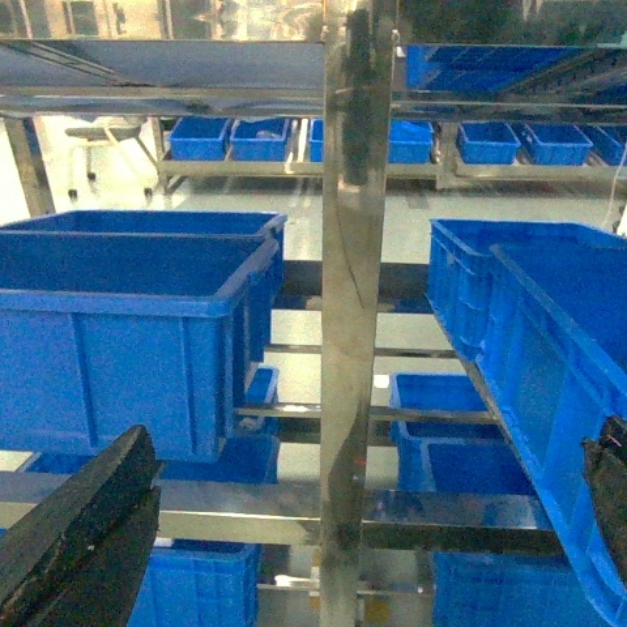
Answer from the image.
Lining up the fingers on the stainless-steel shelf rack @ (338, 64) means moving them 2 millimetres to the left and 48 millimetres up.
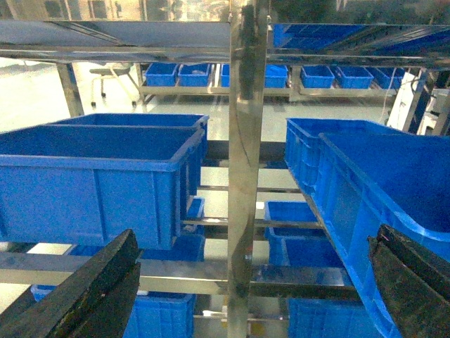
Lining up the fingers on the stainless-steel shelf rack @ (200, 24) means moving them 38 millimetres to the left and 56 millimetres up.
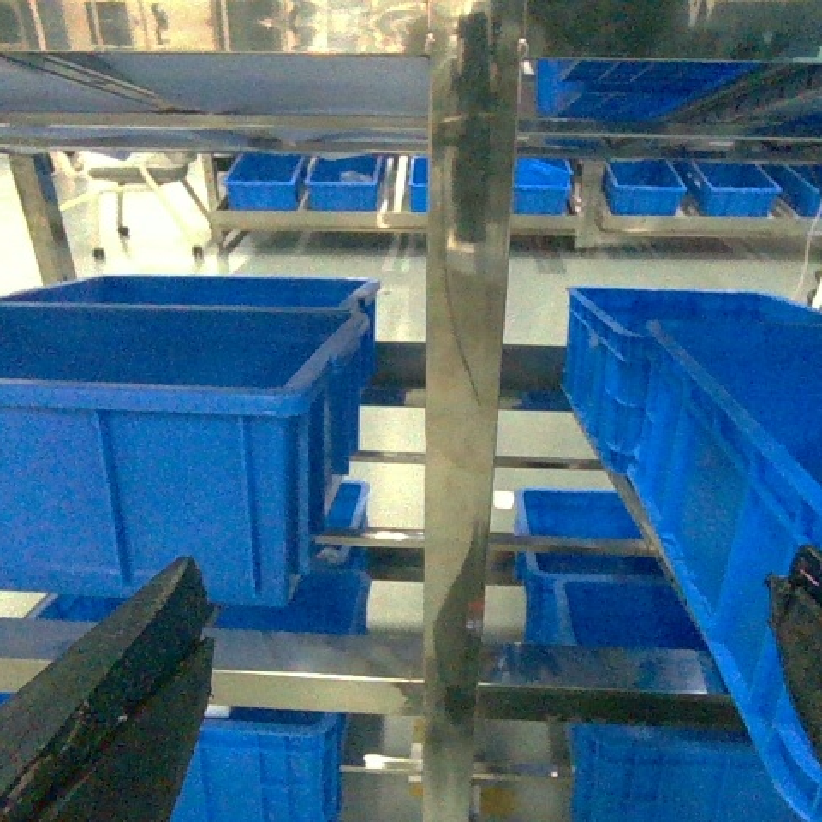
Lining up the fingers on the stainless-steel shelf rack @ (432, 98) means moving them 8 millimetres to the left and 43 millimetres up.
